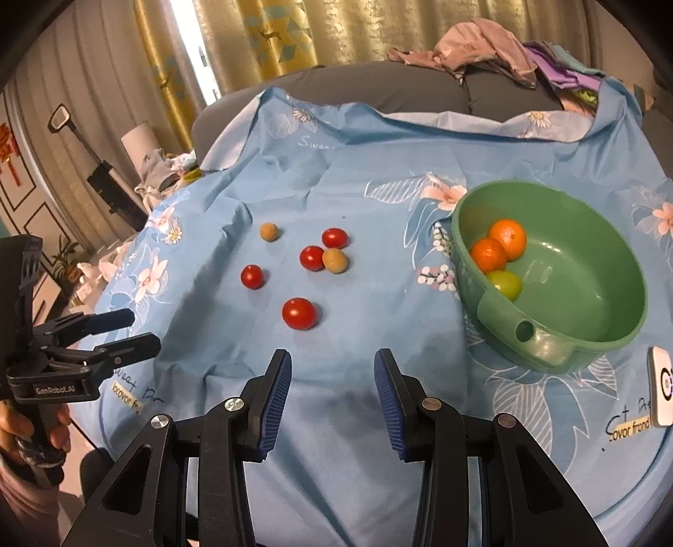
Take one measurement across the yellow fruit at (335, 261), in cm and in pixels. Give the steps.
Real span ≈ 2.8 cm
Opposite edges: (329, 248), (341, 272)
Span in the image = √((341 - 329)² + (272 - 248)²) = 27 px
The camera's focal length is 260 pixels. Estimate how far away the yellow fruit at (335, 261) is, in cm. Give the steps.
Distance from the camera = focal length · real span / span in the image = 260 · 2.8 / 27 = 27.0 cm
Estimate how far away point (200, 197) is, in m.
0.474
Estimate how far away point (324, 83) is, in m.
0.479
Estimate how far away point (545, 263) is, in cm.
22.0
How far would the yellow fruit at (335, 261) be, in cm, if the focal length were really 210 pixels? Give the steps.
Distance from the camera = focal length · real span / span in the image = 210 · 2.8 / 27 = 21.8 cm
